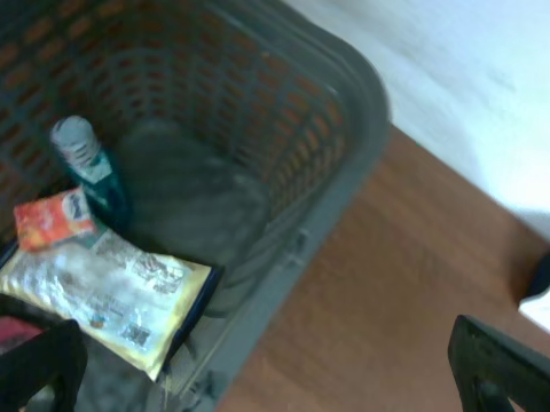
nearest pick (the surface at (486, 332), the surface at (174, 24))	surface at (486, 332)
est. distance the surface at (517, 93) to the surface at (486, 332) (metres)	0.500
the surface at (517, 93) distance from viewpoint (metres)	0.473
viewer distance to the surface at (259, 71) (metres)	0.338
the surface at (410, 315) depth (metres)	0.535
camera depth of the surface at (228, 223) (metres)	0.489
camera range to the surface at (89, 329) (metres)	0.385
